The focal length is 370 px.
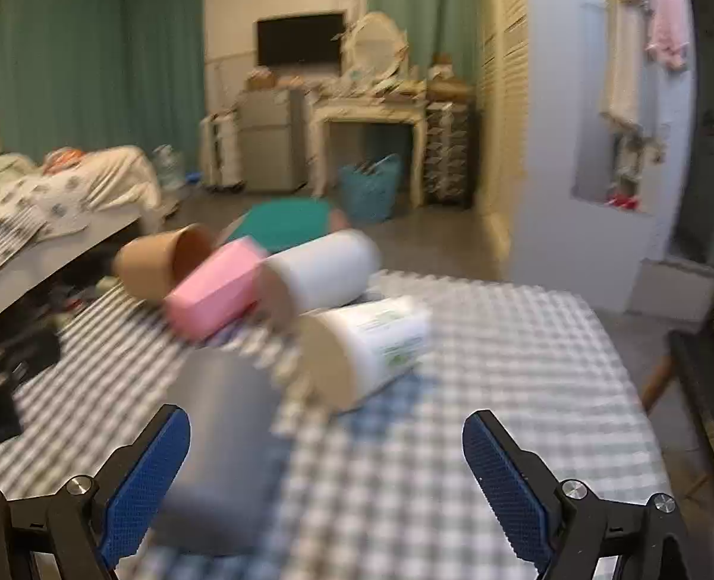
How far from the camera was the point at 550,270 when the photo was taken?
1298mm

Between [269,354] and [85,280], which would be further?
[85,280]

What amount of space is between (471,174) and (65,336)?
245.4cm

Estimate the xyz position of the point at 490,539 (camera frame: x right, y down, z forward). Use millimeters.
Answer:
(76, 134, 157)

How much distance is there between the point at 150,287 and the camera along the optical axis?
325mm

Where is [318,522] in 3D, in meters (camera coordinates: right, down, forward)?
(-0.019, 0.125, 0.169)

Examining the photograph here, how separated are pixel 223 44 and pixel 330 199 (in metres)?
1.751

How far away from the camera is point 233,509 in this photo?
0.132 meters

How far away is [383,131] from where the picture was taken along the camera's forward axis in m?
2.457

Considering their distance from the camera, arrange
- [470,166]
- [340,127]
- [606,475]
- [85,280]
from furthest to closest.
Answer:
[340,127], [470,166], [85,280], [606,475]

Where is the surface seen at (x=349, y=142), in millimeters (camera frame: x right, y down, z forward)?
(-44, -1085, 2556)

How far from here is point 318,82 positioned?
2500 mm

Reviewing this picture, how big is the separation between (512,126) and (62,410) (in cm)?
176.4

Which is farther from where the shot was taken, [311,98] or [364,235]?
[311,98]

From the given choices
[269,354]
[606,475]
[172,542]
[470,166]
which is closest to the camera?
[172,542]

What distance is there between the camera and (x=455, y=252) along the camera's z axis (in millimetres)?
1770

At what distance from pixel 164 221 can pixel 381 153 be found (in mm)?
1607

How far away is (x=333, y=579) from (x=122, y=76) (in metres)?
4.045

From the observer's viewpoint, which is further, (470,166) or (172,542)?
(470,166)

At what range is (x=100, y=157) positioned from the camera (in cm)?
125.5

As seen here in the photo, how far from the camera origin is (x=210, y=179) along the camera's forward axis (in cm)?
276.8

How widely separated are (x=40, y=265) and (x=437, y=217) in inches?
82.19

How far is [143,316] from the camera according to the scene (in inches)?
13.66
